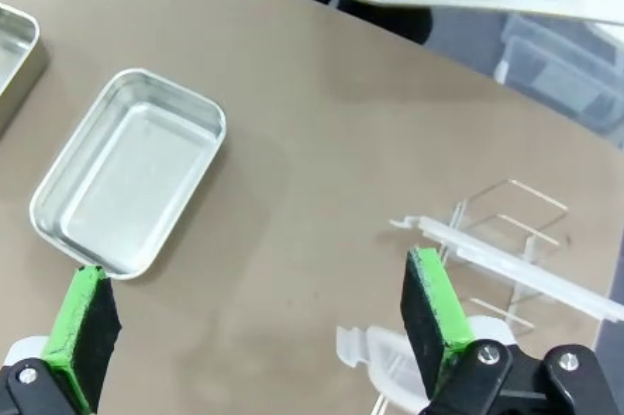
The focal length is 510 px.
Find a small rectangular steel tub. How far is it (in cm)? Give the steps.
Position in the image: (113, 196)
Opposite edges: (71, 138), (184, 203)
Size in the image = √((184 - 71)² + (203 - 138)²) = 130 px
Physical size ≈ 12.6 cm
Distance = focal length · physical size / size in the image = 510 · 12.6 / 130 = 49.4 cm
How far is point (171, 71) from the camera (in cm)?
54.7
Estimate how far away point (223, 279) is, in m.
0.465
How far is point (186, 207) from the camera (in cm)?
49.0
